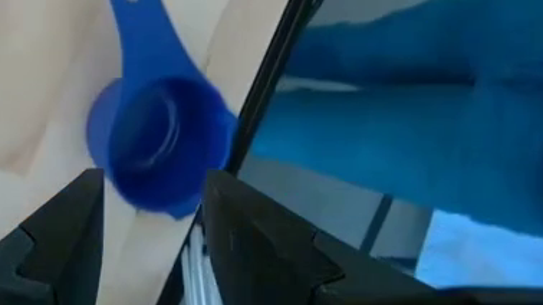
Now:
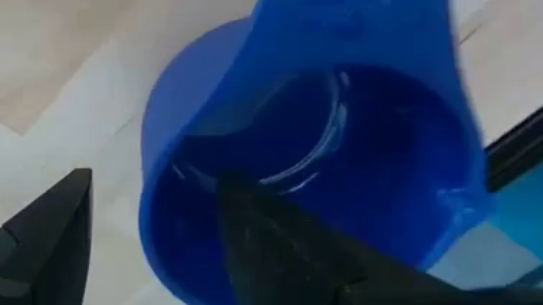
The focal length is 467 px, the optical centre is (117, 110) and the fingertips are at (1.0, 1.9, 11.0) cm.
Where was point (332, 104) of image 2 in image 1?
[169, 113]
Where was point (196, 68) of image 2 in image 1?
[104, 108]
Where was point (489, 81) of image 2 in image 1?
[223, 79]
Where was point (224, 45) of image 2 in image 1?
[114, 89]
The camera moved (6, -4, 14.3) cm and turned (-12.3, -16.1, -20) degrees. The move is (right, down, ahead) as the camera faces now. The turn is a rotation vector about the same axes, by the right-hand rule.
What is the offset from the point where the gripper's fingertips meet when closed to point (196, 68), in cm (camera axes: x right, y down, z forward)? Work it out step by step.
In image 1: (104, 108)
Lens distortion: small
Without the rotation = (104, 108) rotated by (12.3, 16.1, 20) degrees = (257, 25)
Parallax in x = 257 − 196 = 61 px
Pixels from centre = 257 − 117 = 140 px
Depth = (focal length × move right − pixels from centre × move ahead) / parallax = (467 × 6 − 140 × 14.3) / 61 = (2802 − 2002) / 61 = 800 / 61 = 13.1 cm
Right of the camera = (x − centre x) × depth / focal length = (196 − 117) × 13.1 / 467 = 2.2 cm
Down from the camera = (y − centre y) × depth / focal length = (68 − 110) × 13.1 / 467 = -1.2 cm
Offset = (right, down, depth) − fingertips = (2.2, -1.2, 13.1) − (1.0, 1.9, 11.0) = (1.2, -3.1, 2.1) cm
If I closed now, would that point be between the fingertips? no
